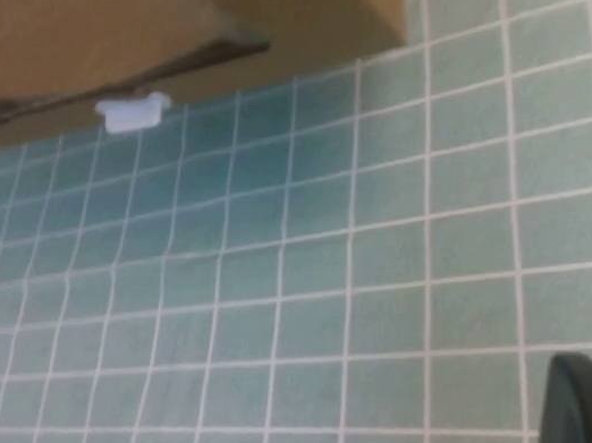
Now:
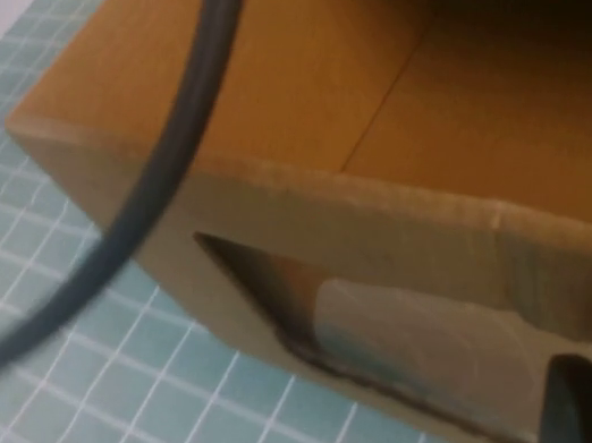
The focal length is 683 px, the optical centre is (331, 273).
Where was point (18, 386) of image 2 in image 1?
out of view
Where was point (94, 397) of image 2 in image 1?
out of view
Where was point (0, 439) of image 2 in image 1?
out of view
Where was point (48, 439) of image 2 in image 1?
out of view
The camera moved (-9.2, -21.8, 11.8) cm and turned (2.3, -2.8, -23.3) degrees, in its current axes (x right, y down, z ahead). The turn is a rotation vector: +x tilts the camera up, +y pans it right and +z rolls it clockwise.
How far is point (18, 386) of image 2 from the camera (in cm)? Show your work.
Match in image 1: out of view, so can't triangulate
Depth: about 53.0 cm
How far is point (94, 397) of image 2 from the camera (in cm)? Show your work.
Match in image 1: out of view, so can't triangulate
Depth: about 49.9 cm
